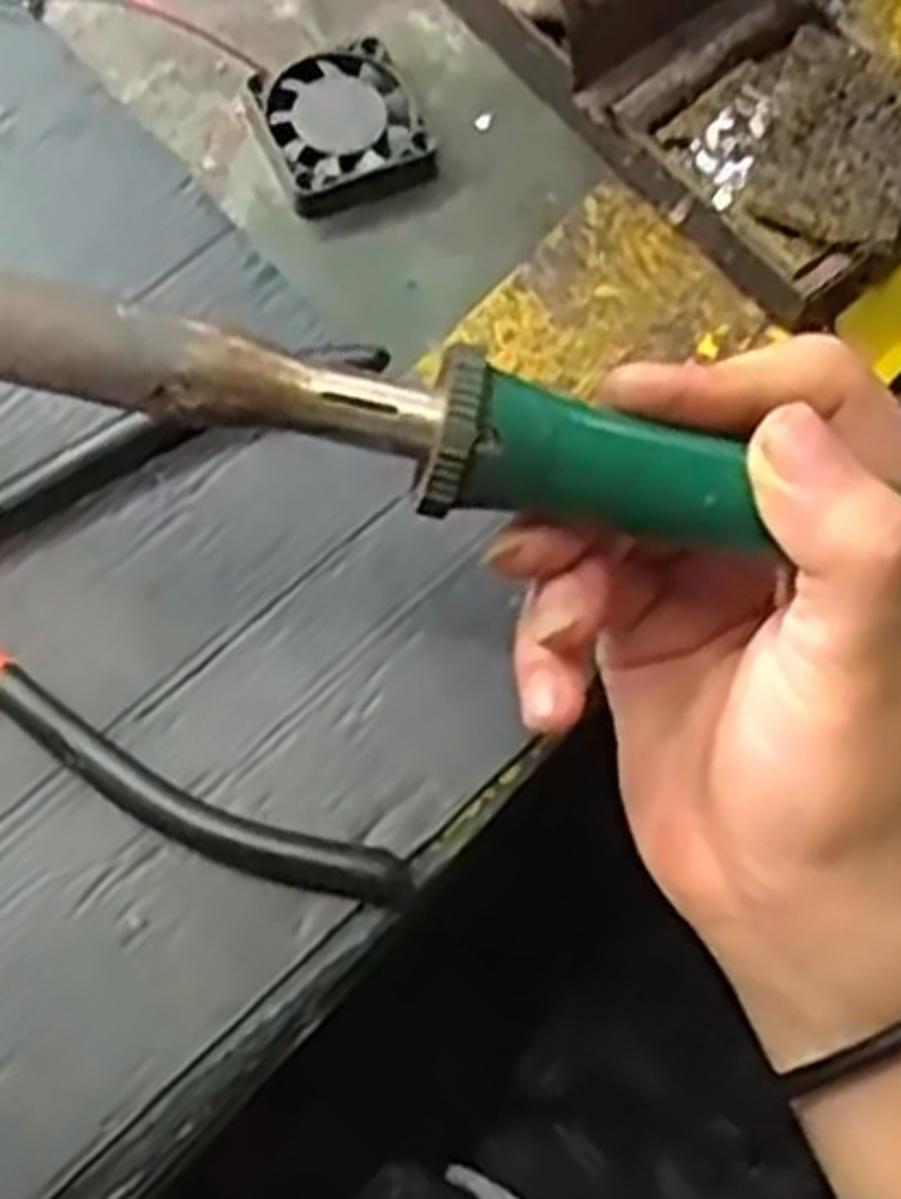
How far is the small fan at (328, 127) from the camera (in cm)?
40.7
